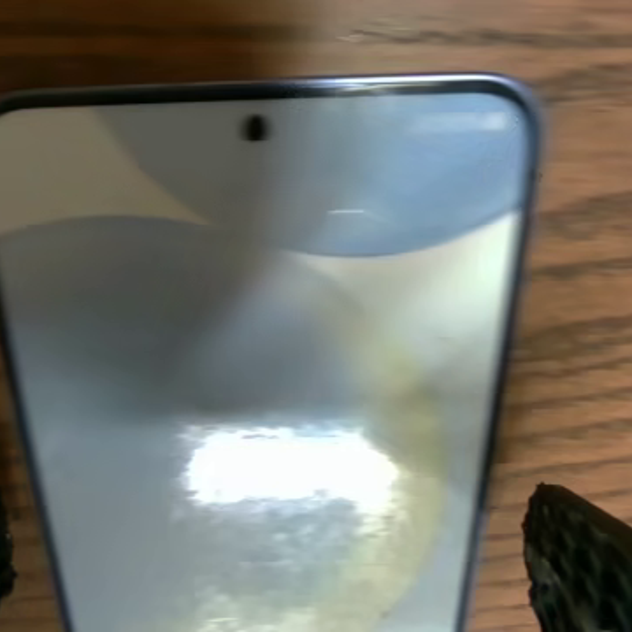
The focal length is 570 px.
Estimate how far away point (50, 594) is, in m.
0.110
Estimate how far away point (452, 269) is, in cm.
9.0
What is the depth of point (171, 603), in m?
0.113
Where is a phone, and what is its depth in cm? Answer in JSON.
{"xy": [253, 236], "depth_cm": 8.6}
